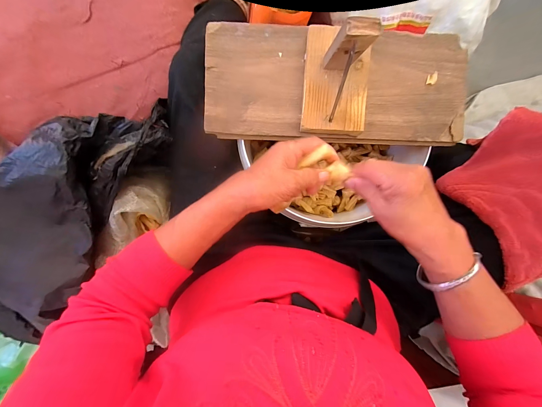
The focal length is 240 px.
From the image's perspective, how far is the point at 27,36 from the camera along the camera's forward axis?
0.414 meters

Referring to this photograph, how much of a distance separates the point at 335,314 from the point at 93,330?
0.238 m

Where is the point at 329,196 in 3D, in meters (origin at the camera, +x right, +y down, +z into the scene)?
(0.107, -0.013, 0.447)

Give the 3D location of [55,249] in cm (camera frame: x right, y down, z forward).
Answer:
(-33.1, 7.0, 37.3)

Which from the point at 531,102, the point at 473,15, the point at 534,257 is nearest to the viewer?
the point at 534,257

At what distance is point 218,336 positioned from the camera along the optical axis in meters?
0.221

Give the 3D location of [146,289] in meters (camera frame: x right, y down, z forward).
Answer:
(-0.132, 0.091, 0.258)

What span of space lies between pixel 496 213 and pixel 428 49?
0.814 feet

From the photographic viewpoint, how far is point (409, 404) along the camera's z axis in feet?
0.623

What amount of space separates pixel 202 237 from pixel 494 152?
40.2cm

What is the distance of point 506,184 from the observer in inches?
11.65

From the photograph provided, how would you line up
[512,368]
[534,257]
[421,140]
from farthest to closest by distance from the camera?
1. [421,140]
2. [534,257]
3. [512,368]

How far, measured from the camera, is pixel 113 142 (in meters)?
0.364

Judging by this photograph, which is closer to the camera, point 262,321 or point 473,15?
point 262,321

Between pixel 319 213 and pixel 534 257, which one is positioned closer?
pixel 534 257

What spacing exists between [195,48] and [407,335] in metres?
0.812

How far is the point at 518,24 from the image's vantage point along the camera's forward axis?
636 millimetres

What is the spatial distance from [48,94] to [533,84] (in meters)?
1.160

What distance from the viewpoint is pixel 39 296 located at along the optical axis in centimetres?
36.4

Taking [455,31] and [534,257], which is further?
[455,31]

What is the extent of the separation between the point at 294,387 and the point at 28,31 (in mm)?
655

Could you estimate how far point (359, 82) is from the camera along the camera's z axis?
0.343m

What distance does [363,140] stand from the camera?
373mm
